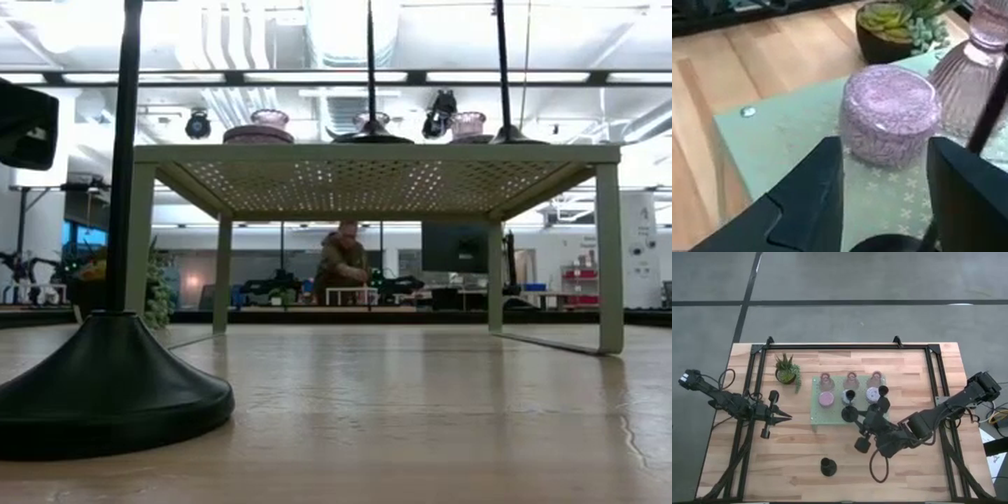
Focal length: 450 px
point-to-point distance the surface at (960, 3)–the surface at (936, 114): 0.466 metres
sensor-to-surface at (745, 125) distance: 0.297 metres
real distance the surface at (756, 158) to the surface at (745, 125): 0.030 metres
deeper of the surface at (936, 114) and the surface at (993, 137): the surface at (993, 137)
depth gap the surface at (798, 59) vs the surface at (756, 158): 0.284 metres
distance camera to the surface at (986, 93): 0.298 metres
